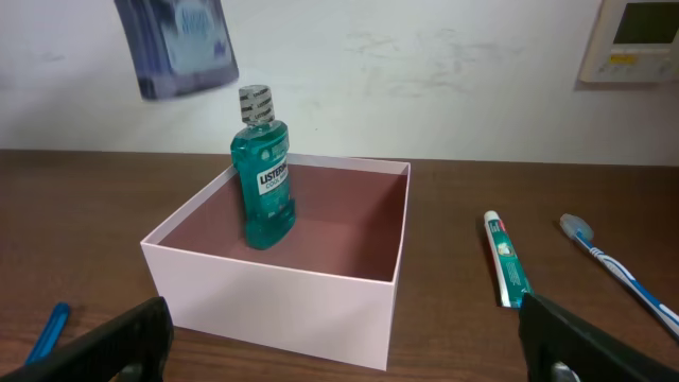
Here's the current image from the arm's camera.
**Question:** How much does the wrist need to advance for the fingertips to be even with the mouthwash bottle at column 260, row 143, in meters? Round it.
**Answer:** 0.25 m ahead.

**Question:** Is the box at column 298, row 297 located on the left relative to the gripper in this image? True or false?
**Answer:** True

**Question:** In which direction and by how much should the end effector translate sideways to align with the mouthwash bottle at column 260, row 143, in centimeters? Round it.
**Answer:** For the mouthwash bottle at column 260, row 143: 8 cm to the left.

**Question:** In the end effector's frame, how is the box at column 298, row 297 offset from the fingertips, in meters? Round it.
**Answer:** Measured from the fingertips in gripper coordinates, the box at column 298, row 297 lies 0.03 m to the left, 0.10 m down and 0.12 m forward.

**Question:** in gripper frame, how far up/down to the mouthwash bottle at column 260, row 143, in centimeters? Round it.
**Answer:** For the arm to point straight at the mouthwash bottle at column 260, row 143, its up/down shift in the gripper's frame is 3 cm down.

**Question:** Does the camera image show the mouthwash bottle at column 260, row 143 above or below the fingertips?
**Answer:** The mouthwash bottle at column 260, row 143 appears above the fingertips in the camera image.

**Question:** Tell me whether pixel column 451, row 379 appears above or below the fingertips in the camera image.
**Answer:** Pixel column 451, row 379 appears below the fingertips in the camera image.

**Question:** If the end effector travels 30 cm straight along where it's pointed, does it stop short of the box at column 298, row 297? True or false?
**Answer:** False

